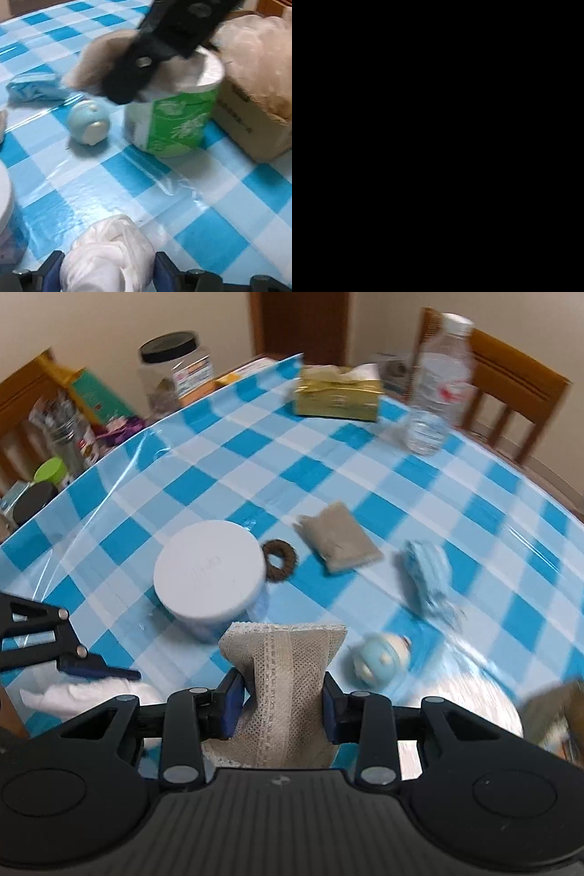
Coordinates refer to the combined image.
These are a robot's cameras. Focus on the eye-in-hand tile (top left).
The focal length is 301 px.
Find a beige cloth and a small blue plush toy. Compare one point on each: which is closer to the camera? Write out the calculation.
Beige cloth: at (97, 61), depth ≈ 14.6 cm
Small blue plush toy: at (89, 124), depth ≈ 30.2 cm
Compare the depths: 14.6 < 30.2
Answer: beige cloth
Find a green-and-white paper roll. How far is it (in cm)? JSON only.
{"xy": [170, 117], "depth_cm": 27.7}
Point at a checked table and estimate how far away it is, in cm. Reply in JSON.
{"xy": [254, 222], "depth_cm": 27.6}
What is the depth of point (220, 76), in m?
0.260
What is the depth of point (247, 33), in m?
0.314
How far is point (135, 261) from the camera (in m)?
0.129
